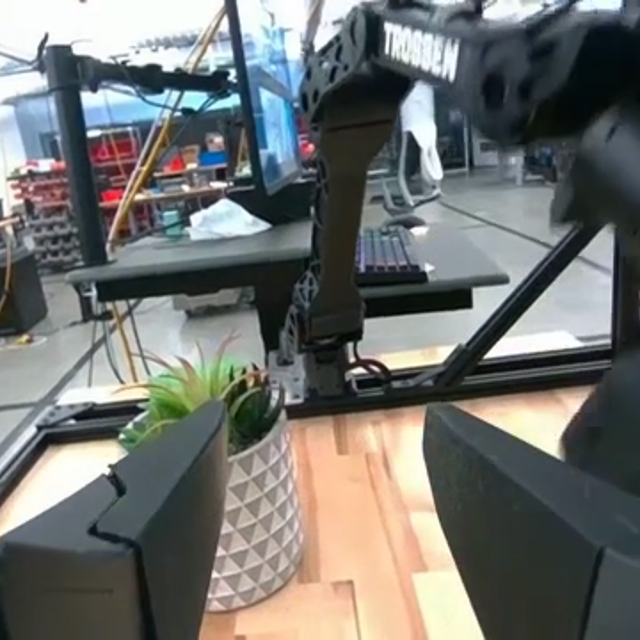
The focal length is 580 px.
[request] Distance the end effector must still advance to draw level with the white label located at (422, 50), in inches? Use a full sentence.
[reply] Moving straight along its axis, the tool tip reaches the level of the white label located at (422, 50) after 10.3 inches.
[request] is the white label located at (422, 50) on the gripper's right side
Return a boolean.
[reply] True
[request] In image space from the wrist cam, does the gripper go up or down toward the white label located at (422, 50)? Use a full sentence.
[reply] The gripper, to aim squarely at the white label located at (422, 50), must move in the image up.
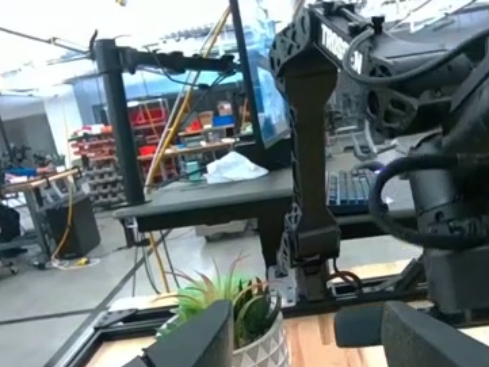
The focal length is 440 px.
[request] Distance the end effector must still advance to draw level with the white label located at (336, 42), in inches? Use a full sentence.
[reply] Moving straight along its axis, the tool tip reaches the level of the white label located at (336, 42) after 13.5 inches.
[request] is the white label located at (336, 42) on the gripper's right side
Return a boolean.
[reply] True
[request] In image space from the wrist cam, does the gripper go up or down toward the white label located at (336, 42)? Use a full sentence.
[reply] The gripper, to aim squarely at the white label located at (336, 42), must move in the image up.
